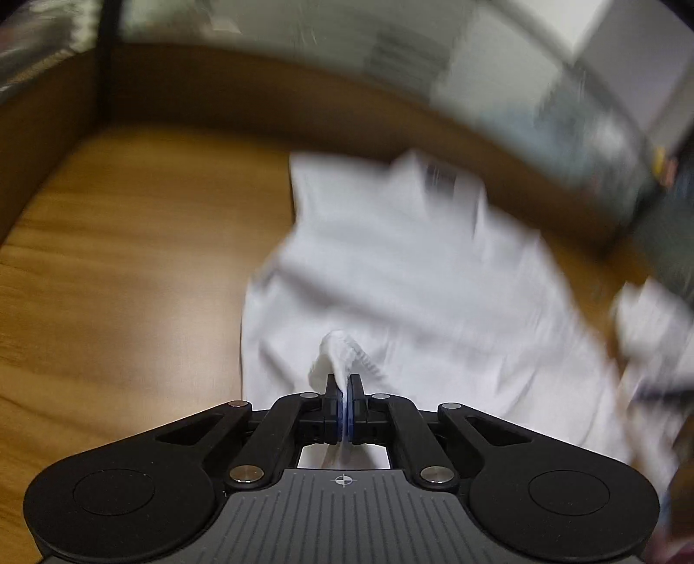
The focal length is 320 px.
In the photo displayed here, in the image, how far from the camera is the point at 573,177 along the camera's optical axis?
1.800 feet

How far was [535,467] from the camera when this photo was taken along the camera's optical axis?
62mm

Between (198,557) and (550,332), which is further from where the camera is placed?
(550,332)

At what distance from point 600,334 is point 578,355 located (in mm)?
206

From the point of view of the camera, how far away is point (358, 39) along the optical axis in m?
0.347

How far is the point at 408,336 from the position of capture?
0.298 m

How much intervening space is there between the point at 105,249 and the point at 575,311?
2.393ft

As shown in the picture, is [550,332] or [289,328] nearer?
[289,328]

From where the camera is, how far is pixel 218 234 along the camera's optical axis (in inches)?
11.83

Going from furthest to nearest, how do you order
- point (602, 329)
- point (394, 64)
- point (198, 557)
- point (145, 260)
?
1. point (602, 329)
2. point (394, 64)
3. point (145, 260)
4. point (198, 557)

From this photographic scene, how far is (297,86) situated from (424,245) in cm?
29.5

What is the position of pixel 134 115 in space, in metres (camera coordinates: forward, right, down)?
(0.355, -0.329, -0.286)

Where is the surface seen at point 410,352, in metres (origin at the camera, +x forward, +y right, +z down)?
(0.288, 0.058, 0.048)

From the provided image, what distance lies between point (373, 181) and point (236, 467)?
423 millimetres

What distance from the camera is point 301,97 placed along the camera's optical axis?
40.4cm

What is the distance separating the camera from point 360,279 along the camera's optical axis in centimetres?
30.3

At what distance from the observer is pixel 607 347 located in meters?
0.499

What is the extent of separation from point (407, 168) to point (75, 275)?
456 millimetres

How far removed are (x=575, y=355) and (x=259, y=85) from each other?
613 mm

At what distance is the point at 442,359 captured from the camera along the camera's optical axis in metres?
0.297

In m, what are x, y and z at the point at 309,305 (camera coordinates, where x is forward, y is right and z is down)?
(0.279, -0.032, 0.004)

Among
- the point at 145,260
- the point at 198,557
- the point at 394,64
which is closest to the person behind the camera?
the point at 198,557

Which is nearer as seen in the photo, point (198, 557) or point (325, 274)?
point (198, 557)
